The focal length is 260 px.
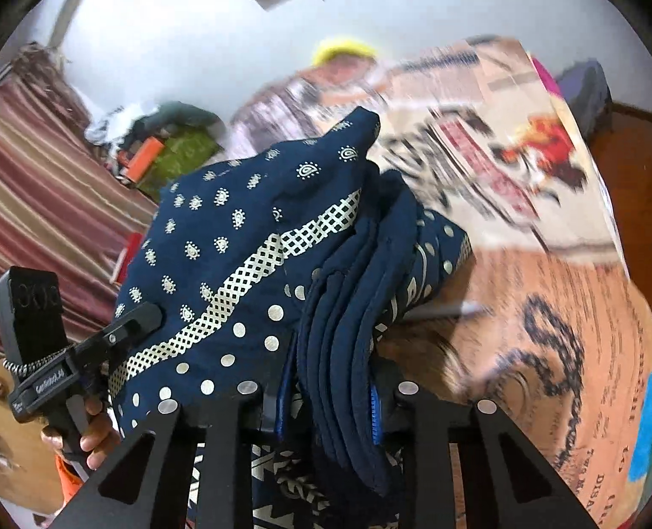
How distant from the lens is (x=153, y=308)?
133mm

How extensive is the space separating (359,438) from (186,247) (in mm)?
138

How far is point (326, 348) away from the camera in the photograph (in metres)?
0.092

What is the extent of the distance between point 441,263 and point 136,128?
163.4cm

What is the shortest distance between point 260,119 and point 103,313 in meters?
1.576

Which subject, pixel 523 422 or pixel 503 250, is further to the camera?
pixel 503 250

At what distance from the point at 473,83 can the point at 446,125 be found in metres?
0.127

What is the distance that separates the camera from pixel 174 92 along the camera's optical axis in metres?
1.171

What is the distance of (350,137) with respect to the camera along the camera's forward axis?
0.141 metres

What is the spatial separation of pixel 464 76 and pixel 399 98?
14.1cm

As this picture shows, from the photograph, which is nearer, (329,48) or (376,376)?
(376,376)

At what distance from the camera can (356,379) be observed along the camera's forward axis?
0.083 m

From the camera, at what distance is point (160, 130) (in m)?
1.139

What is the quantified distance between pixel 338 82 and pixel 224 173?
48.8cm

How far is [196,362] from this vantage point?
0.122m

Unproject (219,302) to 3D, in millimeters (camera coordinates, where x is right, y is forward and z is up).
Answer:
(-58, 135, -21)

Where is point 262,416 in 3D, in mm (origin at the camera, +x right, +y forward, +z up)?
(-18, 64, -43)

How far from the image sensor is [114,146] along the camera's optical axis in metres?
1.086

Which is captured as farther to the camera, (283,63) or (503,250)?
(283,63)

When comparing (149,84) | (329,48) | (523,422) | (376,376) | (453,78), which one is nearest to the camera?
(376,376)

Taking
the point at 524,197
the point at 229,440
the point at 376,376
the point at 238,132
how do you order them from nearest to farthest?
the point at 229,440, the point at 376,376, the point at 524,197, the point at 238,132

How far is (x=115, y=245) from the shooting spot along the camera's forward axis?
1.344 metres

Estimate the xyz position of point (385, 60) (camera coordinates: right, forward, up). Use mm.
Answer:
(133, 440, 452)
